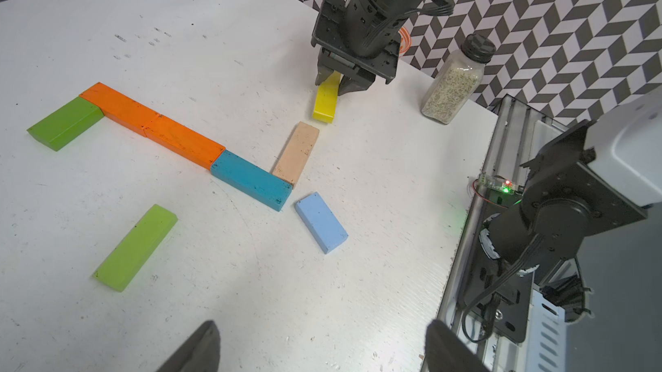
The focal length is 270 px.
Q1. Determine whether the yellow block is within 70 centimeters of the end-effector fingertips. (Y/N)
A1. Y

Q2. Does the spice jar lie on the left-hand or right-hand side of the gripper?
A2. right

Q3. Robot self-check: advance 20 centimeters in gripper direction; still short of the spice jar? (Y/N)
A3. Y

